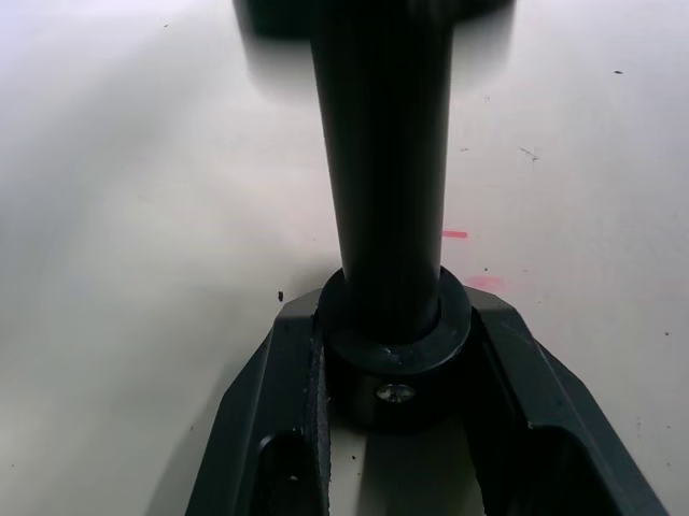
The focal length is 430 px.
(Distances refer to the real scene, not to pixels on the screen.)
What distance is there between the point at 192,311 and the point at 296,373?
60mm

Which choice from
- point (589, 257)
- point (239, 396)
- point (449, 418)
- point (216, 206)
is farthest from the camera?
point (216, 206)

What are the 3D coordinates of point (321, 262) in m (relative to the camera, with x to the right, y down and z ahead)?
(-0.007, 0.002, 0.120)

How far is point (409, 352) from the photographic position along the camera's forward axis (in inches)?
2.77

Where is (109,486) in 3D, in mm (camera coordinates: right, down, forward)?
(-48, 47, 85)

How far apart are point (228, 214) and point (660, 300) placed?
0.405 ft

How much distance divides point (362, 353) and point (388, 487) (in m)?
0.031

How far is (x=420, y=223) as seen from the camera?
6.1cm

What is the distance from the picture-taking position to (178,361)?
103mm

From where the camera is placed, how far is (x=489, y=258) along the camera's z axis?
0.388 feet

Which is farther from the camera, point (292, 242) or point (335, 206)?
point (292, 242)

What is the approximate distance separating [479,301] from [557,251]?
0.053 meters

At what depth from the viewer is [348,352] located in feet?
0.234

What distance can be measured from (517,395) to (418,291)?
2.1 cm

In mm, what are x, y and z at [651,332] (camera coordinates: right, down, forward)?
(72, 18, 98)

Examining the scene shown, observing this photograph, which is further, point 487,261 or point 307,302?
point 487,261

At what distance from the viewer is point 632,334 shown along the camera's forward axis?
9.8 cm

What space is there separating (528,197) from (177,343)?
11.2 centimetres

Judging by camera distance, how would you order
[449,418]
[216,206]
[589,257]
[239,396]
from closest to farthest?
1. [239,396]
2. [449,418]
3. [589,257]
4. [216,206]

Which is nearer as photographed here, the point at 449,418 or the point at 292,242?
the point at 449,418

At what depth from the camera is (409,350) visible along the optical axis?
7.0 centimetres

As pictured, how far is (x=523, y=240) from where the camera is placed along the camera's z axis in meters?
0.122

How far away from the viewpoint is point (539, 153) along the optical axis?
14.8 centimetres
